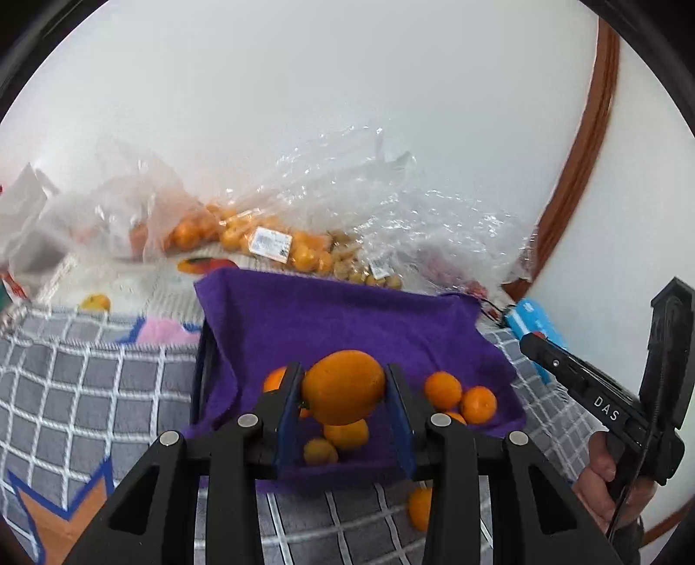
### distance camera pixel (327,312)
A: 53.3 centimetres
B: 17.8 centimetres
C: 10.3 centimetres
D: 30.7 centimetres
D

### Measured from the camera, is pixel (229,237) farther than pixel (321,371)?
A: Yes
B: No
A

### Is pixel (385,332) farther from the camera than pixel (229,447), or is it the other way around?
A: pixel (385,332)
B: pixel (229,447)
A

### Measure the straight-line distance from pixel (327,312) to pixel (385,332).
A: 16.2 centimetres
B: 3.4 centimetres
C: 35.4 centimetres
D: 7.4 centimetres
D

